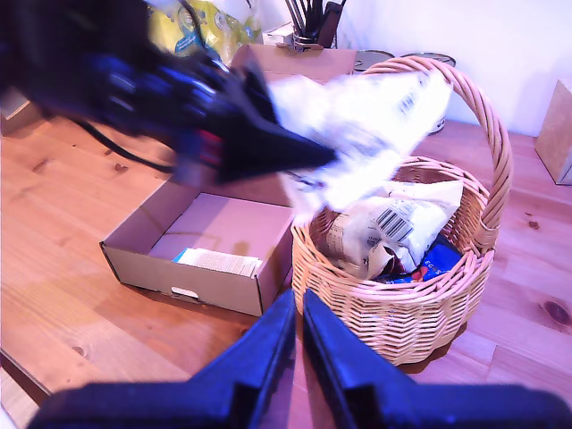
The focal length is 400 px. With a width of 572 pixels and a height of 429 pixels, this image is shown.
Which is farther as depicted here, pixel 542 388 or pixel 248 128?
pixel 542 388

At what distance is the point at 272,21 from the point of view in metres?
0.81

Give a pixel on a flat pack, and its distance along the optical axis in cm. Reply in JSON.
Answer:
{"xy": [219, 261], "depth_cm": 50.4}

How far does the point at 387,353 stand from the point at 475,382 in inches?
3.67

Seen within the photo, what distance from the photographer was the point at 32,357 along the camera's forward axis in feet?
1.40

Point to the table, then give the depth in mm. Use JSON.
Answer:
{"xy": [71, 295], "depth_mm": 494}

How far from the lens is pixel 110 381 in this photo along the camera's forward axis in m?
0.40

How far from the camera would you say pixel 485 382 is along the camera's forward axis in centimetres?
37.9

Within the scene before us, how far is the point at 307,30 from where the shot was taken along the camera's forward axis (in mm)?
687

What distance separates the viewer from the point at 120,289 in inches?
19.57

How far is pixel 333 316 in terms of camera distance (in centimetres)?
10.9

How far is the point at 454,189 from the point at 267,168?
0.698 ft

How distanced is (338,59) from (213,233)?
0.35m

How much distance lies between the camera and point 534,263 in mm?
491

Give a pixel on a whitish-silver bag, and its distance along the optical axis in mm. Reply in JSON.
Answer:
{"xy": [361, 124], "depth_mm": 260}

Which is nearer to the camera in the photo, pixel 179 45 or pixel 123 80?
pixel 123 80

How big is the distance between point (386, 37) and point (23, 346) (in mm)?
756

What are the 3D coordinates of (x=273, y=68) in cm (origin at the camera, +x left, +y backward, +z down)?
(3.0, -68.4, -25.1)

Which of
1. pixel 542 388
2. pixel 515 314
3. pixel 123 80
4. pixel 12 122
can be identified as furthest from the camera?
pixel 12 122

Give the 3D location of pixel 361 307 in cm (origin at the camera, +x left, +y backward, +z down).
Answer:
(-5.7, -33.3, 7.4)

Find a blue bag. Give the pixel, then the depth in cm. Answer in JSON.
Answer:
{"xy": [433, 261], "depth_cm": 41.8}
